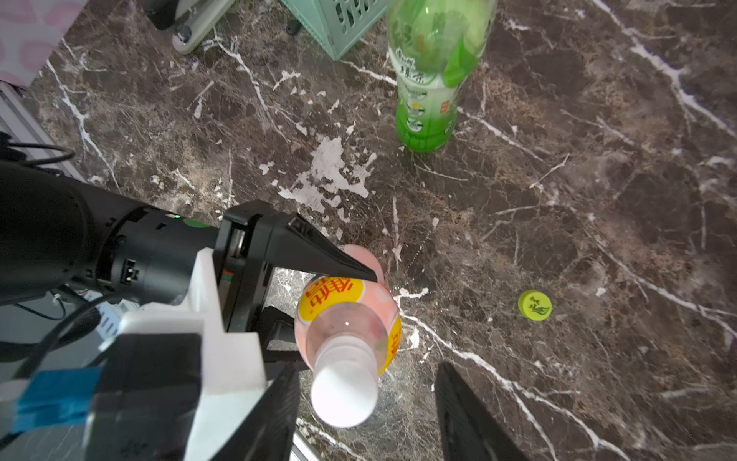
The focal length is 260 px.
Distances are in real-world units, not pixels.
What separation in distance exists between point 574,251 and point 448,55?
259 millimetres

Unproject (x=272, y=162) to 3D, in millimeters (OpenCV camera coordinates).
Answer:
(-128, -88, 352)

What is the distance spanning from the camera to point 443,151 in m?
0.318

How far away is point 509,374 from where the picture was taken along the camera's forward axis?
0.294 meters

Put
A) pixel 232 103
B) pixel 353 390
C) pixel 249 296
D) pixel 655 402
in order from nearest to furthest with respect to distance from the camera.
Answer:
pixel 353 390 → pixel 249 296 → pixel 655 402 → pixel 232 103

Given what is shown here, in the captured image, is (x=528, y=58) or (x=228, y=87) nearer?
(x=528, y=58)

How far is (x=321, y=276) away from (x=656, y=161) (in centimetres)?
37.9

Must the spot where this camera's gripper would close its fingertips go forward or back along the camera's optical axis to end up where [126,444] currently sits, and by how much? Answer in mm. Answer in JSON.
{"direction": "back", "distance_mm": 24}

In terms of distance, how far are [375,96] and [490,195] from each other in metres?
0.187

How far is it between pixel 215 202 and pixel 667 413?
57.9 centimetres

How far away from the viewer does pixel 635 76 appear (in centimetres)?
29.0

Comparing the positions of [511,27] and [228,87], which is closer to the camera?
[511,27]

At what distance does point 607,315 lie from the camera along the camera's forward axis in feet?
0.926

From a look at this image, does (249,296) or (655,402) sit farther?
(655,402)

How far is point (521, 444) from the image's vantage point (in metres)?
0.289

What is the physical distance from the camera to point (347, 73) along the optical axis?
1.122 ft

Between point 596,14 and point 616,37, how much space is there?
0.112ft

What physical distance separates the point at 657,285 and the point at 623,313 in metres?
0.044

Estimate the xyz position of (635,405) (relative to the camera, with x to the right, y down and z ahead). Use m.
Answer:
(0.288, 0.172, 0.274)

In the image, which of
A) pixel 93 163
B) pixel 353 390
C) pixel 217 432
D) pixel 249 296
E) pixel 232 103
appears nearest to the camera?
pixel 217 432

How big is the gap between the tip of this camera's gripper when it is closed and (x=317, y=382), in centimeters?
2.8

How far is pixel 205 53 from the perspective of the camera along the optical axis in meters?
0.377

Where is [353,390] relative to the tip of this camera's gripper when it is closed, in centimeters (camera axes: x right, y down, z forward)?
(-0.6, 1.3, 1.6)

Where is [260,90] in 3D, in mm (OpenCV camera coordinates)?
(-148, -184, 361)

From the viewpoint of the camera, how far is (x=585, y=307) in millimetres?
286

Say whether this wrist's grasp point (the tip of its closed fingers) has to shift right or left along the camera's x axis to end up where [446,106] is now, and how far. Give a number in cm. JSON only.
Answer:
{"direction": "right", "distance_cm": 7.0}

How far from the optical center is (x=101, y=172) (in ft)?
1.298
